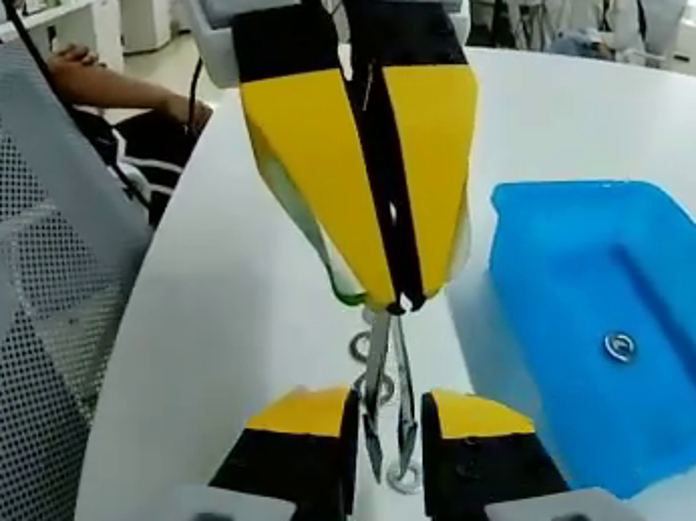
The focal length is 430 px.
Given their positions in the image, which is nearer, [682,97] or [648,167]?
[648,167]

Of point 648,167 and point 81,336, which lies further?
point 648,167

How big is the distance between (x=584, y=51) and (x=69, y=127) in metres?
2.235

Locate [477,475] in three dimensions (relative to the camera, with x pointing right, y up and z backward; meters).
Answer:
(0.024, -0.044, -0.074)

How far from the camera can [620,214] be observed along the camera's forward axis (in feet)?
0.739

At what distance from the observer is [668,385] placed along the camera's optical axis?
0.165 metres

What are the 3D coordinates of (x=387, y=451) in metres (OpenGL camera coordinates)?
(0.014, -0.079, -0.162)

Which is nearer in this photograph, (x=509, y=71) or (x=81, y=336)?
(x=81, y=336)

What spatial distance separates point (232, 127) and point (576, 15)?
2.283m

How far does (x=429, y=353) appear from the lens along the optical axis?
20.0cm

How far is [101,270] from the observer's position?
0.239 metres

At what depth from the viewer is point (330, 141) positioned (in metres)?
0.084

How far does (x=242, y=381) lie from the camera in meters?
0.189

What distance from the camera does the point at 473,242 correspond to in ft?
0.853

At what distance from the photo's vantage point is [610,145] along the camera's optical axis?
0.366 metres

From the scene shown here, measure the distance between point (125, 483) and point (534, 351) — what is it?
191mm

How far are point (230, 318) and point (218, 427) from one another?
0.208ft
